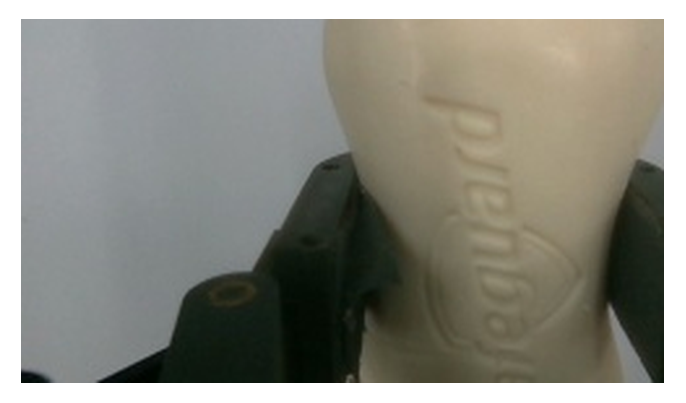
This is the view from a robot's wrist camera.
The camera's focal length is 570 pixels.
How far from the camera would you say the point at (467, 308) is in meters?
0.078
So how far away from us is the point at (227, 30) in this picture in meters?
0.178
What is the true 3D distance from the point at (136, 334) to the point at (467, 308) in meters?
0.128
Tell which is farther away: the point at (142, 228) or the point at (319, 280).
point at (142, 228)
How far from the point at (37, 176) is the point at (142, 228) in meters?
0.037
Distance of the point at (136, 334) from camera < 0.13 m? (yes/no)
no
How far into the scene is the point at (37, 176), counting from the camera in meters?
0.187
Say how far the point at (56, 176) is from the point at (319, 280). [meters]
0.142
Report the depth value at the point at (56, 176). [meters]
0.186
